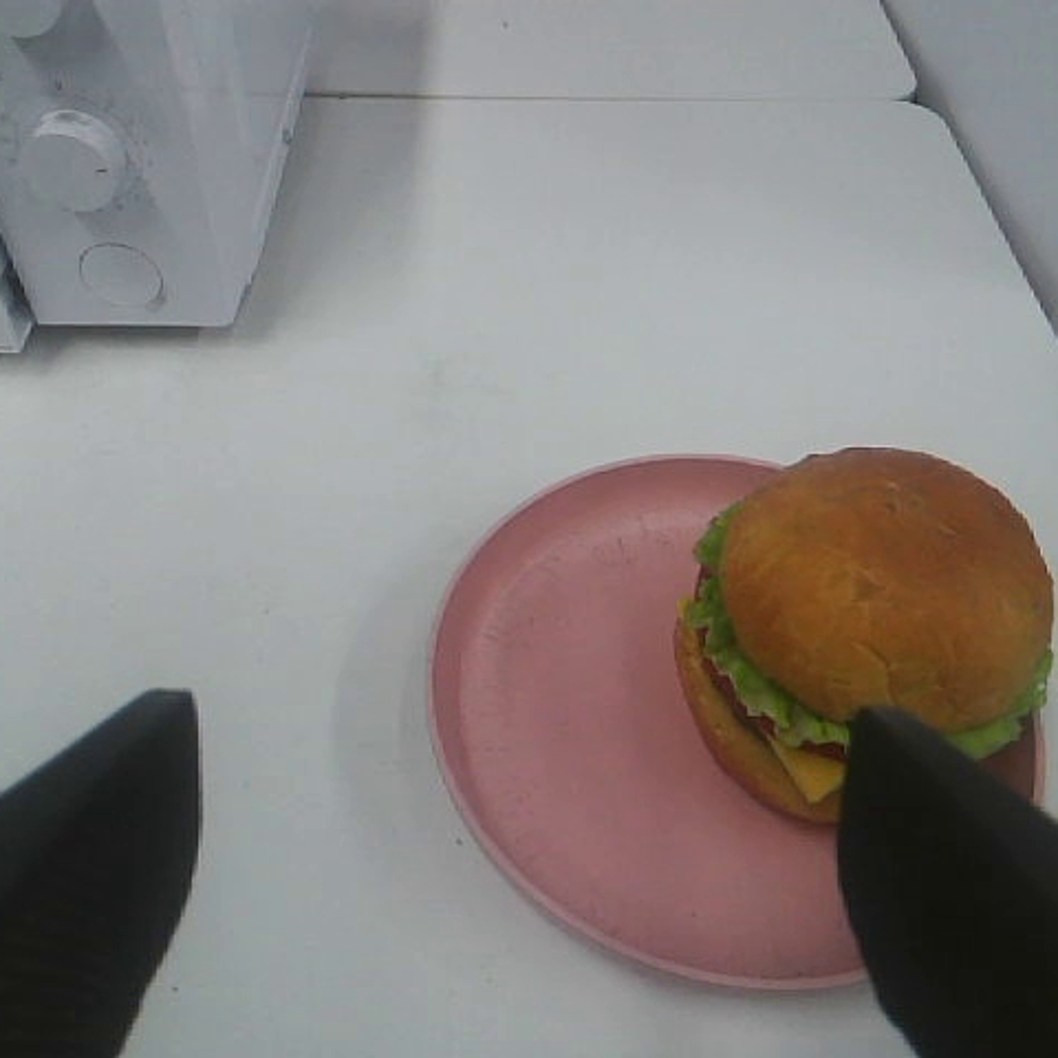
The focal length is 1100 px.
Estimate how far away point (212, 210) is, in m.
0.474
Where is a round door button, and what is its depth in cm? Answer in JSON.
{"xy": [120, 274], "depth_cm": 49.3}
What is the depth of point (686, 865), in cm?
34.7
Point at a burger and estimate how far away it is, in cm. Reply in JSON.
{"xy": [878, 578], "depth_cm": 29.2}
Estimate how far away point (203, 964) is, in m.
0.336
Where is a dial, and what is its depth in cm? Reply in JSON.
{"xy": [76, 164], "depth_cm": 43.5}
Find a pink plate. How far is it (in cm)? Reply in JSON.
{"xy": [585, 781], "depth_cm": 36.7}
